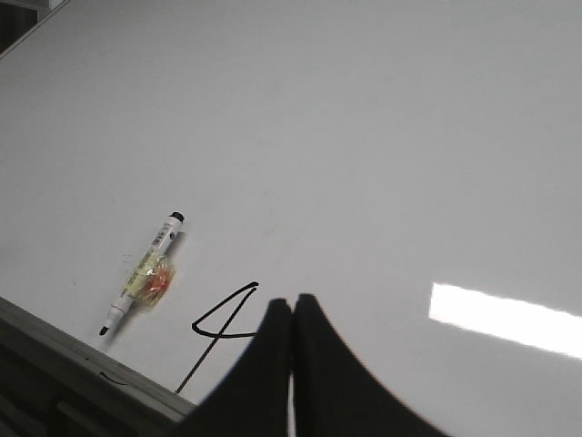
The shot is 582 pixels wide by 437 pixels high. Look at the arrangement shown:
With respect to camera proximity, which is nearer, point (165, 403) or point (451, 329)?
point (451, 329)

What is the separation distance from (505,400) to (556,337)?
2.25 inches

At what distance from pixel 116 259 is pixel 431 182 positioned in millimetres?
325

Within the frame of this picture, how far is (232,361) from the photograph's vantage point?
359mm

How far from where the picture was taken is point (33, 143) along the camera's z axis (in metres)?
0.644

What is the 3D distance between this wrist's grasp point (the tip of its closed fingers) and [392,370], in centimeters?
23.2

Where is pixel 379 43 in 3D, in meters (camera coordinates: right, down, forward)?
(0.108, -0.210, 0.567)

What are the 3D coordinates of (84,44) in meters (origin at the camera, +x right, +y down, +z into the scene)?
(-0.375, -0.293, 0.799)

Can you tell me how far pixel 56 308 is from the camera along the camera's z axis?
17.55 inches

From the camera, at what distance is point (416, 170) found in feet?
1.395

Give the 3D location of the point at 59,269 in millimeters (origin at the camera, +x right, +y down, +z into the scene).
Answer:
(-250, 64, 478)

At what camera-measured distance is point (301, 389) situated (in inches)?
3.49

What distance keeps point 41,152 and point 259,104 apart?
0.319 metres

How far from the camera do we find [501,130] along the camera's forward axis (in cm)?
42.5

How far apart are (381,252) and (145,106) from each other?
1.364 ft

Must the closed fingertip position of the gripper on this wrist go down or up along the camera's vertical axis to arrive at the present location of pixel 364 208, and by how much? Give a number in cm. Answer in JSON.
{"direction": "up", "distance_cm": 3.3}

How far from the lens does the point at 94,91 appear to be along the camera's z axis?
687 millimetres

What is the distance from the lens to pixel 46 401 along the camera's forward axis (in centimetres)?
47.5

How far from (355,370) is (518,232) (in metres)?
0.326

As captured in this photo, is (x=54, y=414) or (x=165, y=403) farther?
(x=54, y=414)

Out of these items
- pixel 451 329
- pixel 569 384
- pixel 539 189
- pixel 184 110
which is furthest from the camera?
pixel 184 110

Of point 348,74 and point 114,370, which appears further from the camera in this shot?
point 348,74

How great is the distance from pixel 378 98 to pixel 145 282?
315mm

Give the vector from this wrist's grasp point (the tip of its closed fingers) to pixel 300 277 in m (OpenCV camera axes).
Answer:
(0.004, 0.028, 0.273)

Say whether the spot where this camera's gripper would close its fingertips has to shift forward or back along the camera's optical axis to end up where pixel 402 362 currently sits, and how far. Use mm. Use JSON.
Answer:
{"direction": "forward", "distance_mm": 207}

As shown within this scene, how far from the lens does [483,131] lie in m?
0.431

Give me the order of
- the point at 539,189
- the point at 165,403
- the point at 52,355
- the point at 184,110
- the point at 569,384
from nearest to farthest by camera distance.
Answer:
the point at 569,384 → the point at 165,403 → the point at 539,189 → the point at 52,355 → the point at 184,110
